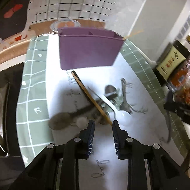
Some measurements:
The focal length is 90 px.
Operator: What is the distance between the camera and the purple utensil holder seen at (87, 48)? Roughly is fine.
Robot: 8 in
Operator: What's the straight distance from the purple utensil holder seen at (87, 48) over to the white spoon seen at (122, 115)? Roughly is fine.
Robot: 7 in
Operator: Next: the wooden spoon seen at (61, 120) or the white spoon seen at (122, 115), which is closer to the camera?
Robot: The wooden spoon
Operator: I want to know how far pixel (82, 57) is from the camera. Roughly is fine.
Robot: 9 in
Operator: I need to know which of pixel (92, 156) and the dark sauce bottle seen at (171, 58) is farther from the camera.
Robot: The dark sauce bottle seen at (171, 58)
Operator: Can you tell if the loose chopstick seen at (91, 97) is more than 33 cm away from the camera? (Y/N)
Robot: N
